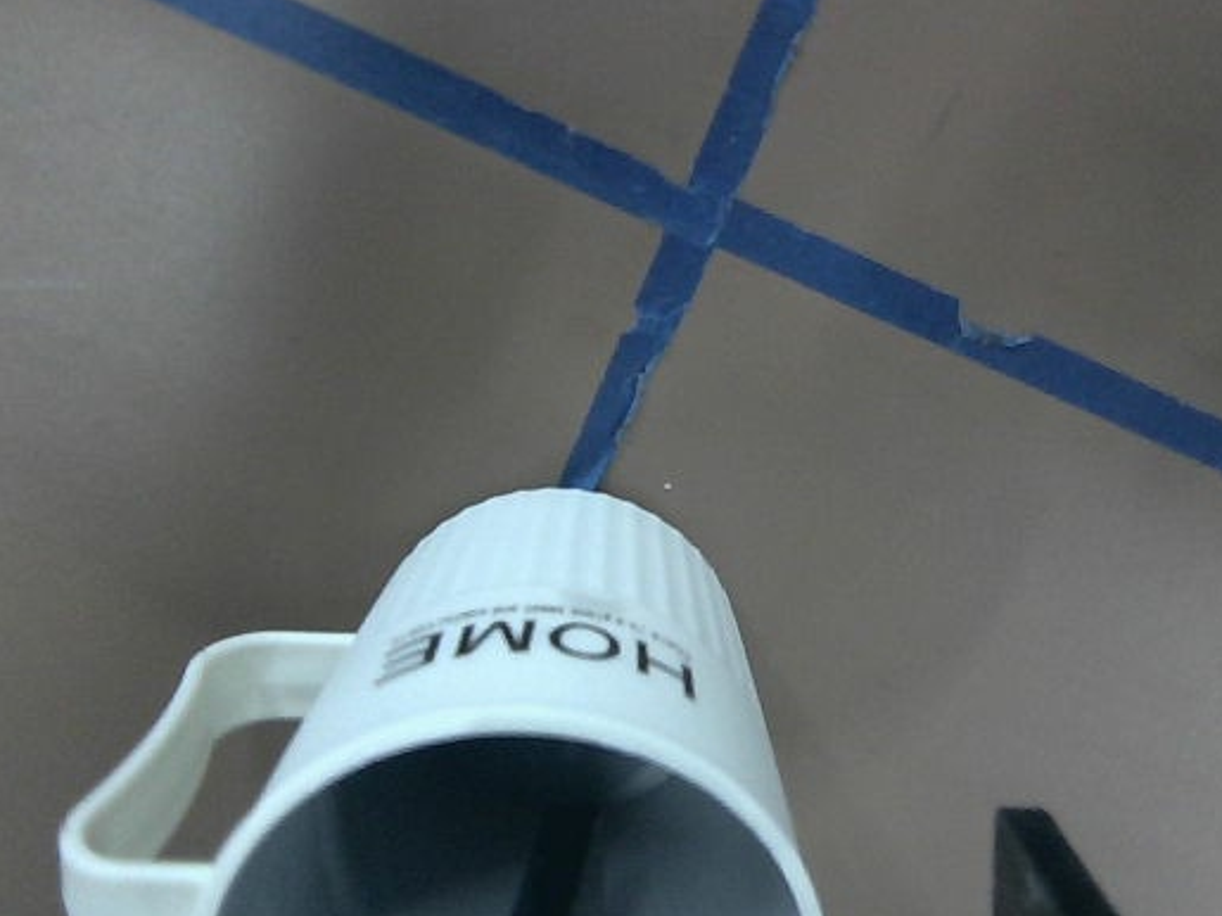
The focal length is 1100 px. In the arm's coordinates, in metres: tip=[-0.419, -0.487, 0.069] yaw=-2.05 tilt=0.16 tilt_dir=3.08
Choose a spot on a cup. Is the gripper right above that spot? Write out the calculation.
Cup: at (546, 658)
Where the gripper would land: (794, 868)
Error right in the image ~ -0.034 m
Error up in the image ~ 0.035 m
Image right, in the arm's axes = (cos(yaw), sin(yaw)) = (cos(-2.05), sin(-2.05)) = (-0.461, -0.887)
Image up, in the arm's axes = (-sin(yaw), cos(yaw)) = (0.887, -0.461)
Move = error right * image right + error up * image up = -0.034 * (-0.461, -0.887) + 0.035 * (0.887, -0.461) = (0.047, 0.014) m
Goal = tip + move = (-0.419, -0.487) + (0.047, 0.014) = (-0.372, -0.473) m
Length of the move = sqrt(0.047**2 + 0.014**2) = 0.049 m
Lined up (within 0.02 m)? 0.049 >= 0.02, so no
